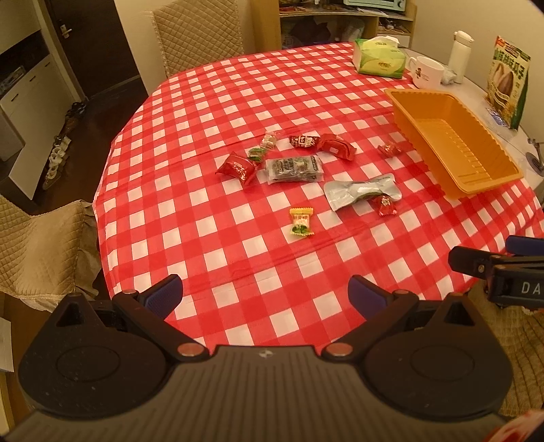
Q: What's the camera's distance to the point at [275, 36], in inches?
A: ~39.9 in
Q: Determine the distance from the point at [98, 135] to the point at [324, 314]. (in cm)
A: ~238.4 cm
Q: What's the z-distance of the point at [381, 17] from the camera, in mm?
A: ~1063 mm
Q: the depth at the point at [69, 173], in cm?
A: ~162.4 cm
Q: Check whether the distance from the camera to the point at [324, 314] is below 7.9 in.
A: no
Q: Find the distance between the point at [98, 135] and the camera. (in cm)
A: ~185.2 cm
